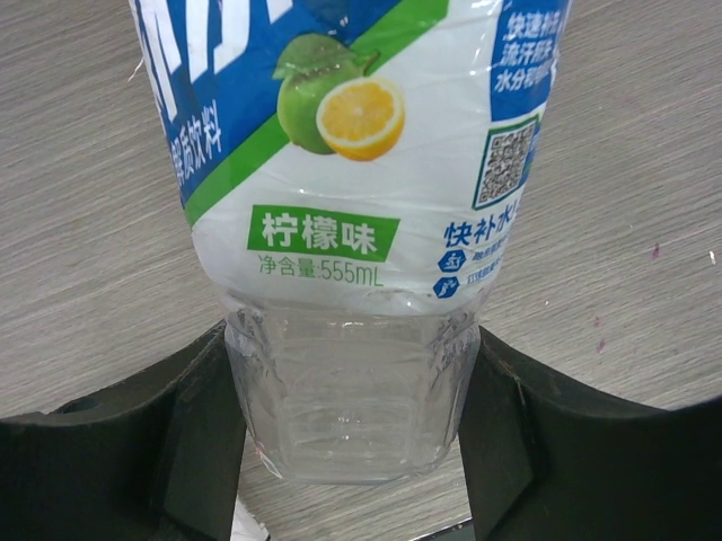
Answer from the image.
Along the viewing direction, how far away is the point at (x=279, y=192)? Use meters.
Around 0.069 m.
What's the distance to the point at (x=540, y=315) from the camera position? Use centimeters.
It's 28.6 cm away.
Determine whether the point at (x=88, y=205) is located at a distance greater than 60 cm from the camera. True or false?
False
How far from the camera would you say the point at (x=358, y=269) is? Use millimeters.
77 mm.
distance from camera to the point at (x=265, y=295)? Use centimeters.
Depth: 8.2 cm.
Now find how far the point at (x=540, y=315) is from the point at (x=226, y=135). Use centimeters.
Around 26.4 cm.
